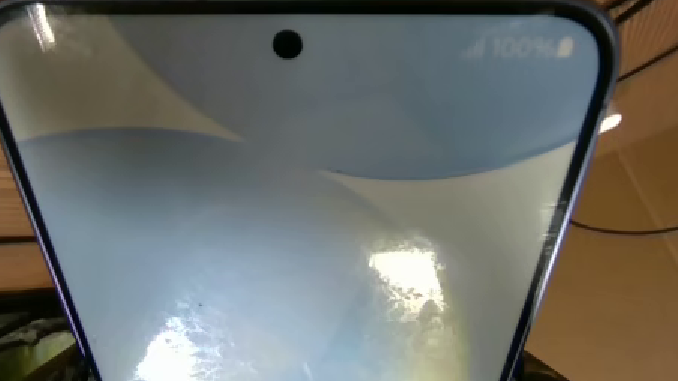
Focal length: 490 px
Can you tell me the distance from the gripper's fingers to the phone at (299,153)? Report lengths in cm. -> Around 4.9 centimetres
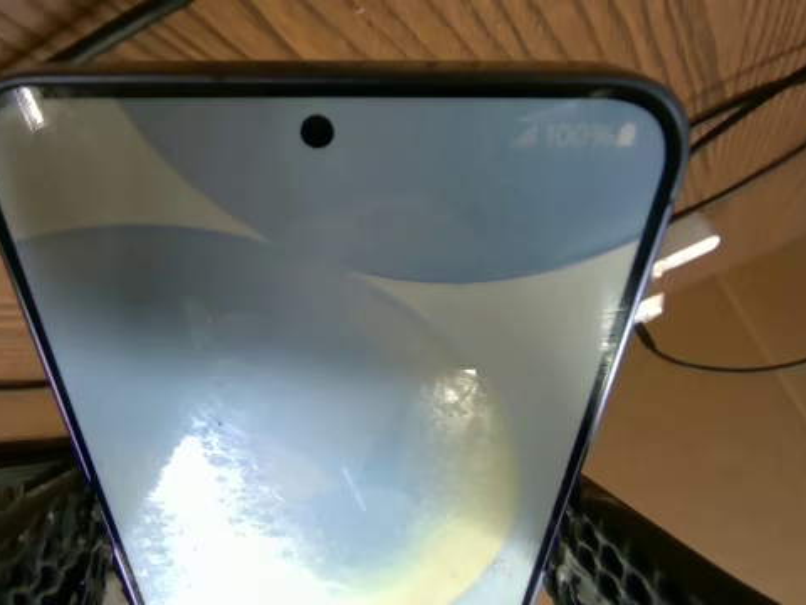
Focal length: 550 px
Can you tell me the distance from the gripper's fingers to the phone at (329,249)? Report lengths in cm. -> Around 5.0 centimetres
